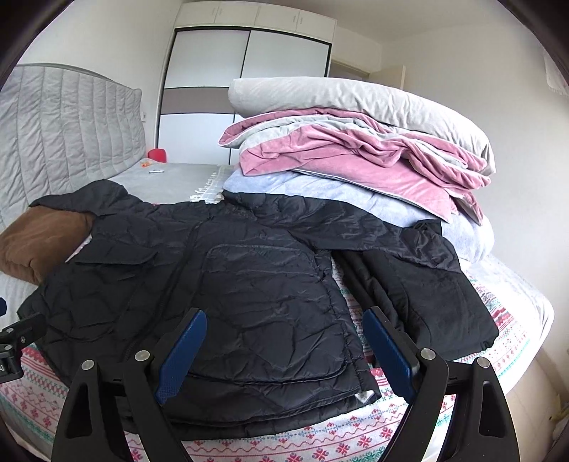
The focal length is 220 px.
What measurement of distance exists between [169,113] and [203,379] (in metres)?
2.78

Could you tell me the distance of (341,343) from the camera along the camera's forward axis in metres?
0.26

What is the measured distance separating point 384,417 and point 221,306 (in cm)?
27.6

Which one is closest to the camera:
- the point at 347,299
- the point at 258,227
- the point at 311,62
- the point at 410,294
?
the point at 410,294

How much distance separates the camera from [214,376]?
0.21 meters

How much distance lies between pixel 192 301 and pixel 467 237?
781 millimetres

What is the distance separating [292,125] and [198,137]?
2145 mm

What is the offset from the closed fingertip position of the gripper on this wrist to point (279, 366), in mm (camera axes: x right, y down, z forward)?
(-7, 100, 98)

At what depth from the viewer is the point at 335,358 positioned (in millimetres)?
241

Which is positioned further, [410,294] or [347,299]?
[347,299]

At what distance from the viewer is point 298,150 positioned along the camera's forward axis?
57.7 centimetres

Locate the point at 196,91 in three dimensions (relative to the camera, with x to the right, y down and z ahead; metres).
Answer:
(-1.024, -1.832, 1.924)

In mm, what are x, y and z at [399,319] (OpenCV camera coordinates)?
(175, 107, 288)

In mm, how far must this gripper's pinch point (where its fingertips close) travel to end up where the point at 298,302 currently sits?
203

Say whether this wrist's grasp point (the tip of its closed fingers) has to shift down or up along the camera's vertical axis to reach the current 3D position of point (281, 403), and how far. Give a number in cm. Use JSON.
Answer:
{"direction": "down", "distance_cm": 12.6}

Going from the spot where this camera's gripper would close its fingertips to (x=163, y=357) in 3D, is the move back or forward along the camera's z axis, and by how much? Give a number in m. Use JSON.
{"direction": "back", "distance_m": 0.062}

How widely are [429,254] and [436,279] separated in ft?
0.31

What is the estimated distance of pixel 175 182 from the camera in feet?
3.39

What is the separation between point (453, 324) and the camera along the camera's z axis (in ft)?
0.83

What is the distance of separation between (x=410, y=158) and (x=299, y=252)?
431 mm

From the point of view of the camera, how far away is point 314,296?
344 mm

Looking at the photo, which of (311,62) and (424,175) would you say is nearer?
(424,175)

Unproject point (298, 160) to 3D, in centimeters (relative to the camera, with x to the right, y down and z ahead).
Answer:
(4.0, -25.4, 59.5)

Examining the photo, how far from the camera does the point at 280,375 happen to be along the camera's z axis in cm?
21.8

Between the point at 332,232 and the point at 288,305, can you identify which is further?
the point at 332,232

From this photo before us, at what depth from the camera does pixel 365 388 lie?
20.7 cm

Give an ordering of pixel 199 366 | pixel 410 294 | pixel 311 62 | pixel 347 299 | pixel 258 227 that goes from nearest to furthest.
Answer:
pixel 199 366 < pixel 410 294 < pixel 347 299 < pixel 258 227 < pixel 311 62
